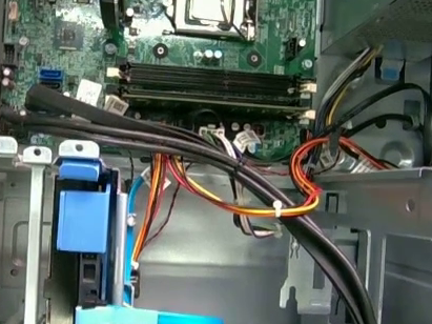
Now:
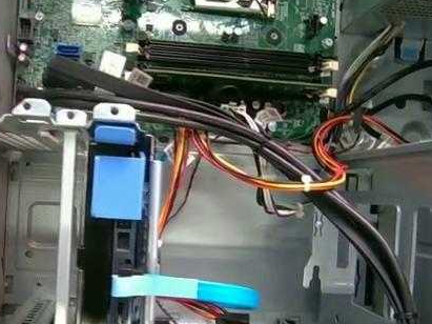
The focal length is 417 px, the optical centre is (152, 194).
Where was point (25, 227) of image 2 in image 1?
[10, 246]
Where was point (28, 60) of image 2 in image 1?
[13, 84]
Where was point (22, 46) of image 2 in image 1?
[6, 71]
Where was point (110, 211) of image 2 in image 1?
[75, 245]
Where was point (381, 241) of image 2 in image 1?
[349, 268]
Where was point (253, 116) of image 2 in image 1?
[232, 138]
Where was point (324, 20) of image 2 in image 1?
[303, 43]
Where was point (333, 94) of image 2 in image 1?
[312, 115]
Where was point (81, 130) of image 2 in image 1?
[48, 165]
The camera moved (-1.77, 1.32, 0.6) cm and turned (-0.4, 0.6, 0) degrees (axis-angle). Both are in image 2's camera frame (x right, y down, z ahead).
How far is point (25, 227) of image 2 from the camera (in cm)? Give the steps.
In image 1: (10, 246)
Lens distortion: small
Corrected for the turn = (10, 246) rotated by (0.4, -0.6, 0) degrees = (5, 243)
Disparity in x = 5 − 25 = -20 px
Pixels from centre = 5 − 152 = -147 px
Depth = (focal length × move right − pixels from centre × move ahead) / disparity = (417 × (-1.77) − (-147) × 0.6) / (-20) = (-738.09 − (-88.2)) / (-20) = -649.89 / (-20) = 32.5 cm
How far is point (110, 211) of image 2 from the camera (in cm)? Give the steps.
In image 1: (75, 245)
Lens distortion: small
Corrected for the turn = (75, 245) rotated by (0.4, -0.6, 0) degrees = (71, 242)
Disparity in x = 71 − 110 = -39 px
Pixels from centre = 71 − 152 = -81 px
Depth = (focal length × move right − pixels from centre × move ahead) / disparity = (417 × (-1.77) − (-81) × 0.6) / (-39) = (-738.09 − (-48.6)) / (-39) = -689.49 / (-39) = 17.7 cm
